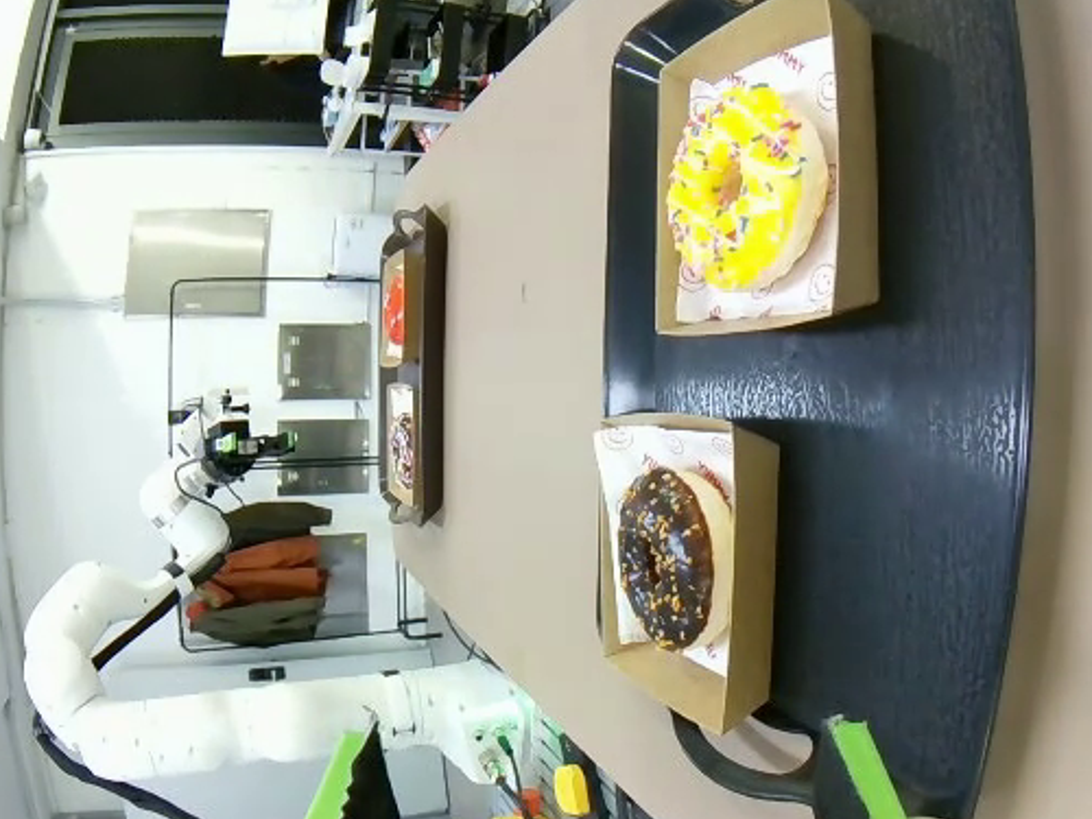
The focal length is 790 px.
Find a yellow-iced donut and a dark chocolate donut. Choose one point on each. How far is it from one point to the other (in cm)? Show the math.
Yellow-iced donut: pixel (745, 199), depth ~ 31.1 cm
Dark chocolate donut: pixel (662, 529), depth ~ 39.3 cm
Offset in the image plane ~ 14.2 cm
Depth offset = 39.3 - 31.1 = 8.2 cm
Straight-line distance = sqrt(offset in the image plane**2 + depth offset**2) = sqrt(14.2**2 + 8.2**2) = 16.4 cm
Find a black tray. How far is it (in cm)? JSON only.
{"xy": [896, 402], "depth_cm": 29.1}
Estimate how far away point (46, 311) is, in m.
3.45
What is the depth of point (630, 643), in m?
0.45
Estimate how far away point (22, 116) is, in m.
3.13
